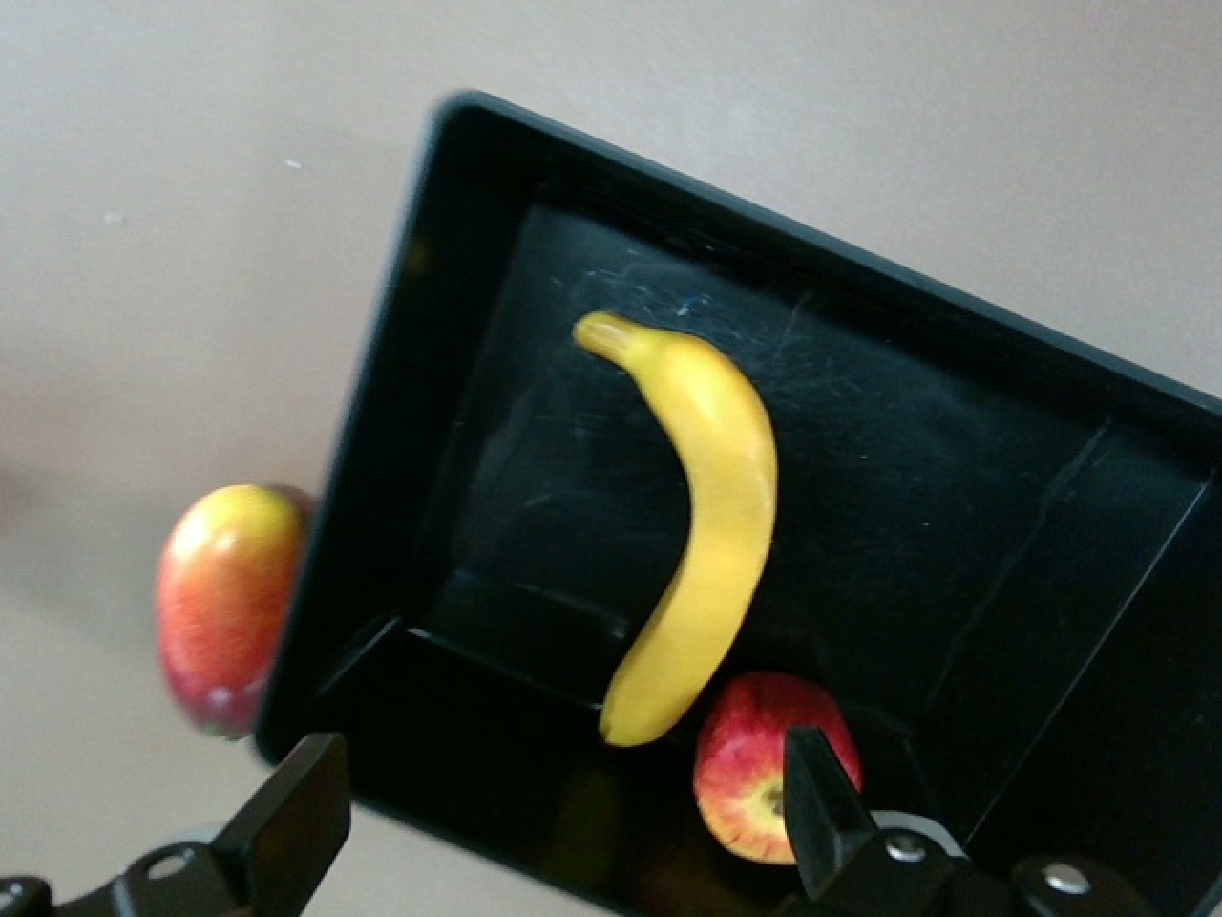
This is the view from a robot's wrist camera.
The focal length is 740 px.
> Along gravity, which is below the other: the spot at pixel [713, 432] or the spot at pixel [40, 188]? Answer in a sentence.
The one that's lower is the spot at pixel [40, 188].
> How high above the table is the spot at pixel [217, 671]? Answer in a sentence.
Relative to the table, the height of the spot at pixel [217, 671] is 55 mm.
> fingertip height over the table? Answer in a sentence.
The tool tip's height over the table is 174 mm.
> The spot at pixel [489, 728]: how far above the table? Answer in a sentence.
Measured up from the table, the spot at pixel [489, 728] is at 38 mm.
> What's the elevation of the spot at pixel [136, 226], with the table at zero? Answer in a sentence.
The spot at pixel [136, 226] is 0 mm above the table.
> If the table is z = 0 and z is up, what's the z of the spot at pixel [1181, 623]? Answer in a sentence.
The spot at pixel [1181, 623] is 28 mm above the table.
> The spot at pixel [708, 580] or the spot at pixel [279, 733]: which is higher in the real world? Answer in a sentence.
Of the spot at pixel [708, 580] and the spot at pixel [279, 733], the spot at pixel [279, 733] is higher.
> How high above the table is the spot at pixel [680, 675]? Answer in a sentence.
Relative to the table, the height of the spot at pixel [680, 675] is 37 mm.
